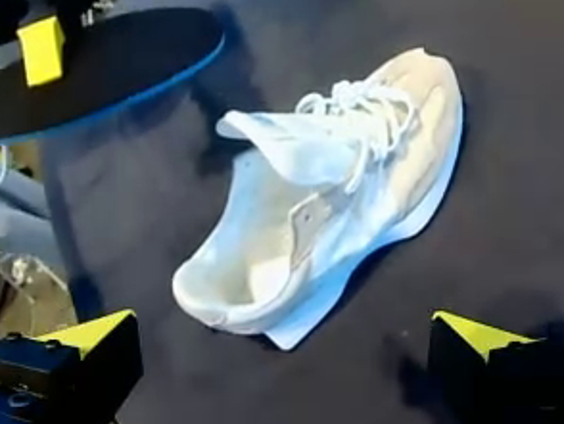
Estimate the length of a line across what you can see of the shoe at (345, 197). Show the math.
Physical size ≈ 15.8 cm
Opposite edges: (234, 163), (427, 222)
Size in the image = sqrt((427 - 234)^2 + (222 - 163)^2) = 202 px
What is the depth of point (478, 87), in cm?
33.2
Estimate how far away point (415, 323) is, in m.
0.295
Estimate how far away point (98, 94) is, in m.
0.185
